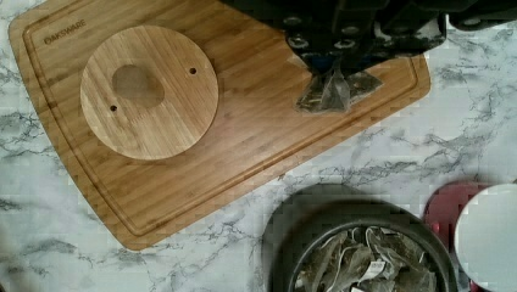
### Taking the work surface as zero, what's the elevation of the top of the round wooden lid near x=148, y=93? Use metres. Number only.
0.113

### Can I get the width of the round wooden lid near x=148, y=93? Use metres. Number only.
0.140

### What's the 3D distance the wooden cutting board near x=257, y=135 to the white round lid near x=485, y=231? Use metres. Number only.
0.250

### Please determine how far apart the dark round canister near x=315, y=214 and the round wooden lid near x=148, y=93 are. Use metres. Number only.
0.182

